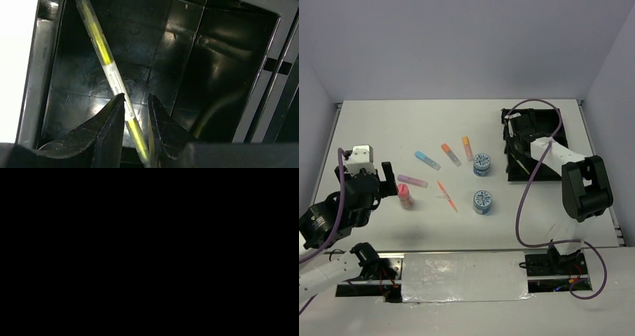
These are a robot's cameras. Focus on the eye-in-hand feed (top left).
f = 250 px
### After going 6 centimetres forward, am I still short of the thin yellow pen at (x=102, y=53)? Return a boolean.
false

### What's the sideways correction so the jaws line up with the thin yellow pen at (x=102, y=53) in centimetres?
2.4 to the left

